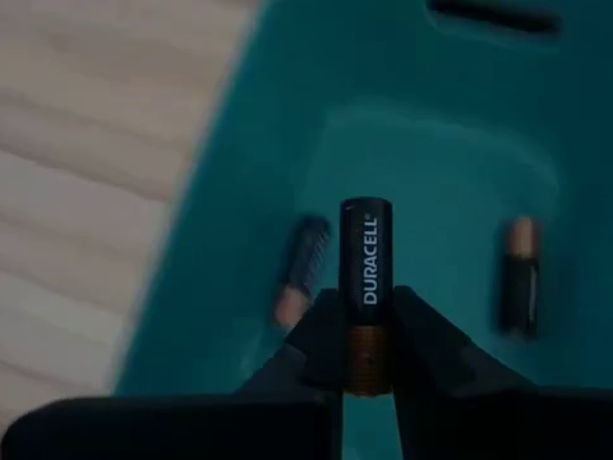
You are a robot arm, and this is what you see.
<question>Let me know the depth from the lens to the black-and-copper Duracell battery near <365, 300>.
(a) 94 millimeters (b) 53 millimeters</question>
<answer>a</answer>
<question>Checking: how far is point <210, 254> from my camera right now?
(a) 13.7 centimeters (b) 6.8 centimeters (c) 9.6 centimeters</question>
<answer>a</answer>
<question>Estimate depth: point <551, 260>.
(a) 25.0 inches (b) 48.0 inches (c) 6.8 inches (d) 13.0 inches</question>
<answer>c</answer>
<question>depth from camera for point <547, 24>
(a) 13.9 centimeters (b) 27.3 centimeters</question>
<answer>a</answer>
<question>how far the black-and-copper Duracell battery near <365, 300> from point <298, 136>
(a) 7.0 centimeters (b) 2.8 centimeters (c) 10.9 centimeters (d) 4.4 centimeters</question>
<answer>c</answer>
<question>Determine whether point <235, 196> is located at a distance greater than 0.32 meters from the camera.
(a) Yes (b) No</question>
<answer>b</answer>
